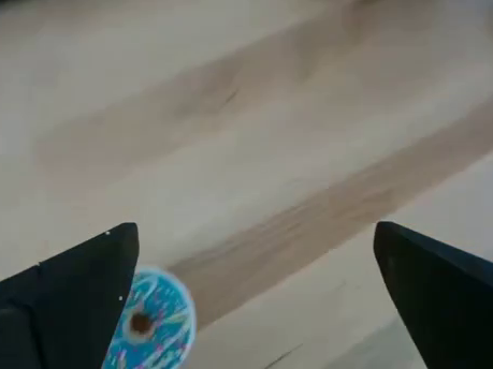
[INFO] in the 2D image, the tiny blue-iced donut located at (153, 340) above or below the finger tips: below
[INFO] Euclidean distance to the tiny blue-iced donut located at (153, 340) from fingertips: 0.074 m
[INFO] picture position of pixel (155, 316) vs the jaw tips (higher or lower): lower
